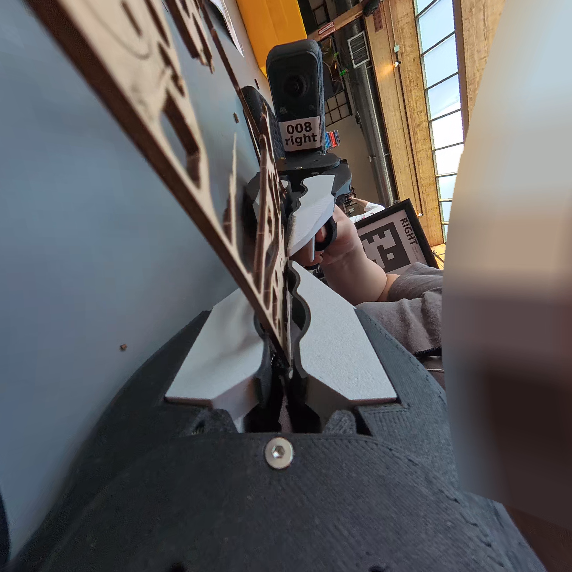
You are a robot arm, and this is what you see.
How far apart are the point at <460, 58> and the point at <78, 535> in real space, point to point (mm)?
roughly 5145 millimeters
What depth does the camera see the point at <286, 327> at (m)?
roughly 0.107 meters
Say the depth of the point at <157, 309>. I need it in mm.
roughly 94 millimeters
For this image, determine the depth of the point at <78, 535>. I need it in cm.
roughly 4.0 centimeters
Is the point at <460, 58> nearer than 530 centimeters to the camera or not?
yep
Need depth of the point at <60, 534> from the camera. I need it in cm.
roughly 4.3 centimeters
